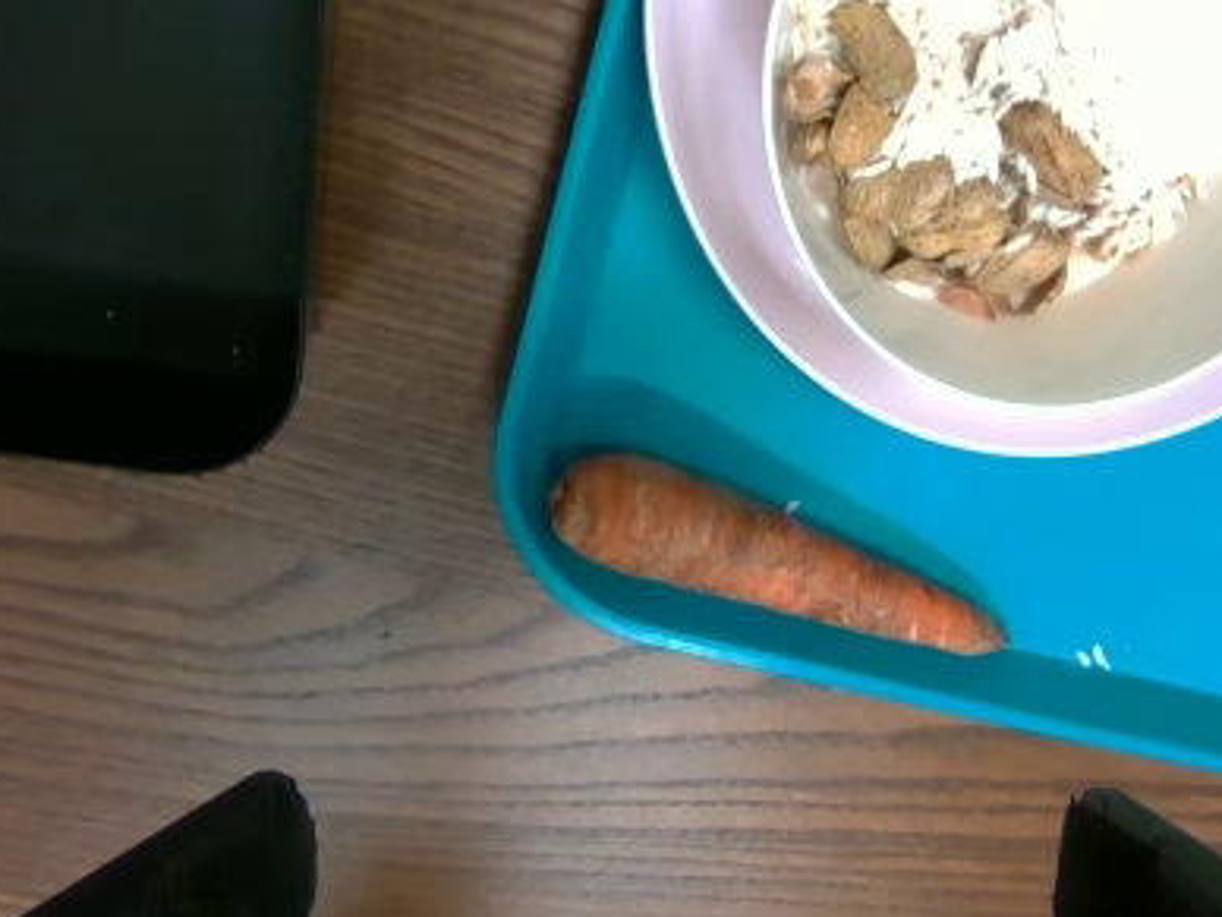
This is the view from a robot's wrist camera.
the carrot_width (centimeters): 2
